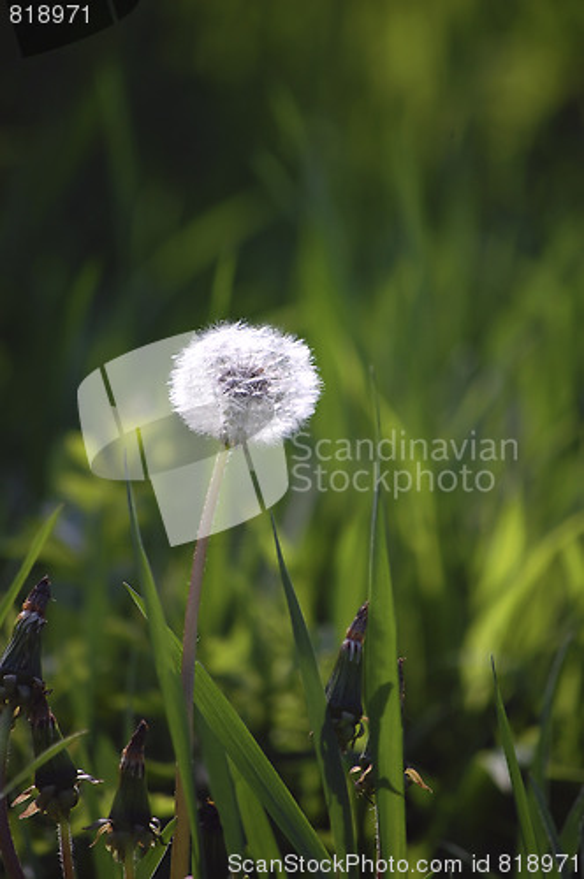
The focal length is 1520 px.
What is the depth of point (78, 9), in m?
0.563
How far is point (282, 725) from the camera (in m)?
0.635
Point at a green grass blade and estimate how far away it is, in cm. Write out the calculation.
Location: (386, 695)
Edge pixels: (375, 491), (396, 857)
Span in the image = sqrt((396 - 375)^2 + (857 - 491)^2) = 367 px
Actual span: about 10.5 cm
Depth = focal length * actual span / span in the image = 1520 * 10.5 / 367 = 43.5 cm
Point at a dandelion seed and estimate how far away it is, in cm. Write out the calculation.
Location: (245, 384)
Edge pixels: (169, 382), (321, 385)
Span in the image = sqrt((321 - 169)^2 + (385 - 382)^2) = 152 px
Actual span: about 4.3 cm
Depth = focal length * actual span / span in the image = 1520 * 4.3 / 152 = 43.0 cm
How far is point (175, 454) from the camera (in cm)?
55.3
